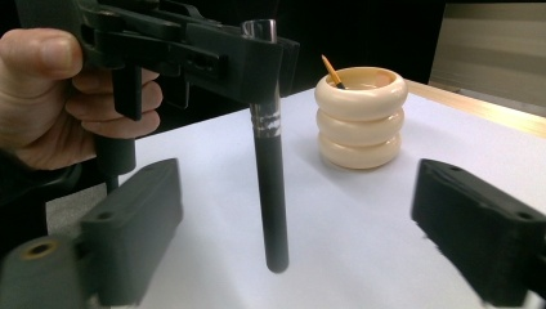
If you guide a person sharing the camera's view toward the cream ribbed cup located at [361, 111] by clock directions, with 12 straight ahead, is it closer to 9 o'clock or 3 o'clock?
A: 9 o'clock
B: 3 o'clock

B

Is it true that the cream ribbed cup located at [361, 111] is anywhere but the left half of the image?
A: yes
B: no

A

